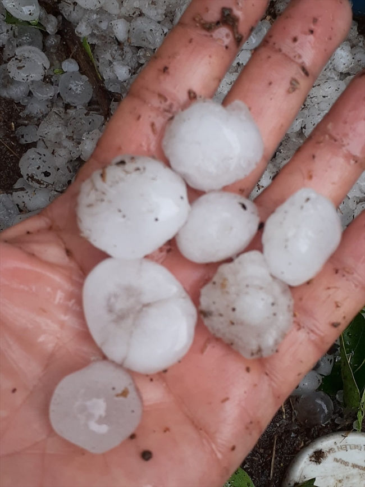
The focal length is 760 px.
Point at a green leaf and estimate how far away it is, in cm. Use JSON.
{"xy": [90, 54], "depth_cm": 28.8}
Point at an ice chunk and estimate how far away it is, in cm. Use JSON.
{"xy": [138, 314], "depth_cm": 21.6}
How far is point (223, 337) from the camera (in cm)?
21.7
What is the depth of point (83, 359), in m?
0.216
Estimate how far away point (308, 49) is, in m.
0.229
